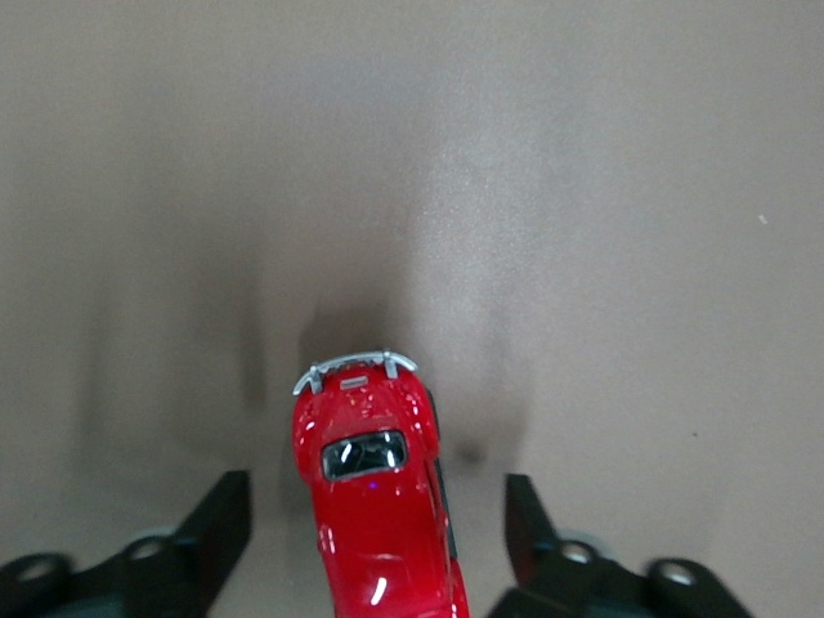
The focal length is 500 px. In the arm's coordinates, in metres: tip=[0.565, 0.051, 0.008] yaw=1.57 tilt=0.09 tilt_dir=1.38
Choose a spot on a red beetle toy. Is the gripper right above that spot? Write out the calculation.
Red beetle toy: at (379, 496)
Spot straight below the gripper: (382, 492)
Error right in the image ≈ -0.001 m
Error up in the image ≈ 0.012 m
Image right, in the arm's axes = (cos(yaw), sin(yaw)) = (cos(1.57), sin(1.57)) = (0.001, 1.000)
Image up, in the arm's axes = (-sin(yaw), cos(yaw)) = (-1.000, 0.001)
Move = error right · image right + error up · image up = -0.001 · (0.001, 1.000) + 0.012 · (-1.000, 0.001) = (-0.012, -0.001) m
Target = tip + move = (0.565, 0.051) + (-0.012, -0.001) = (0.553, 0.050) m
Length of the move = √((-0.012)² + (-0.001)²) = 0.012 m
Lined up (within 0.02 m)? 0.012 < 0.02, so yes
